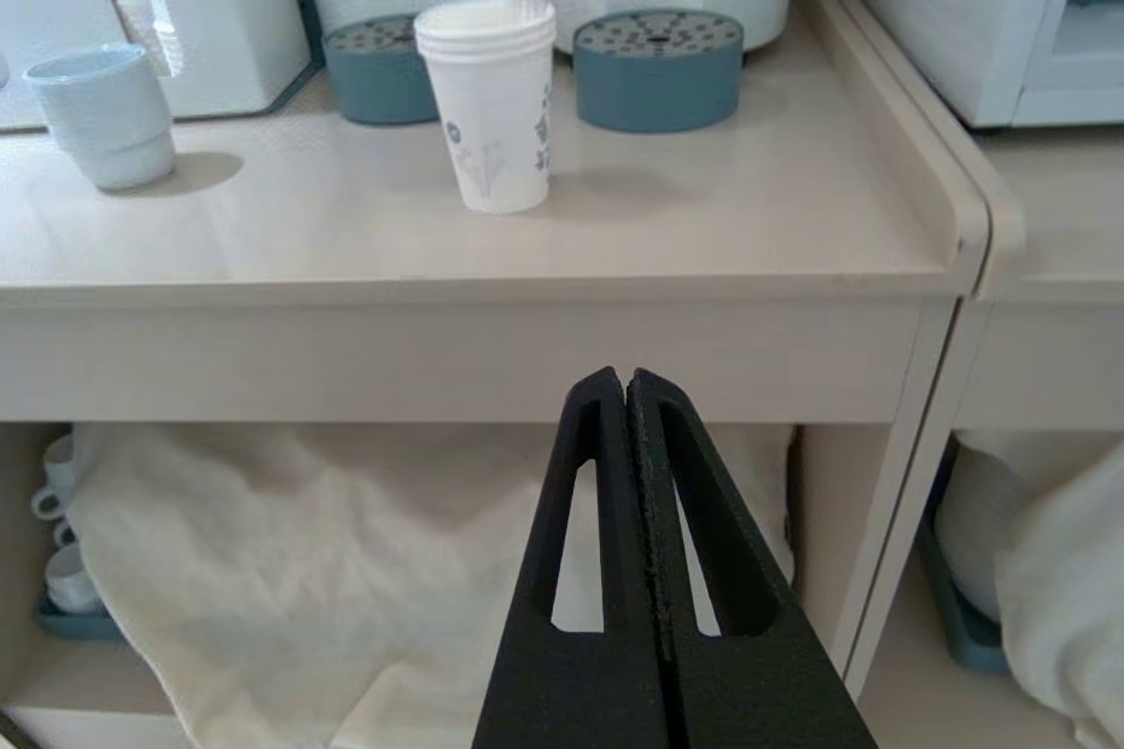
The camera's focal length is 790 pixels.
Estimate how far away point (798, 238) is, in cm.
41.4
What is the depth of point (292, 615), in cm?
77.5
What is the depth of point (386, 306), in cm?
42.4
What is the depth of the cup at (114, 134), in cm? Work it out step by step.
Actual size ≈ 9.6 cm
Edges: (79, 53), (137, 185)
Apparent size = √((137 − 79)² + (185 − 53)²) = 144 px
Depth = focal length × actual size / apparent size = 790 × 9.6 / 144 = 52.7 cm
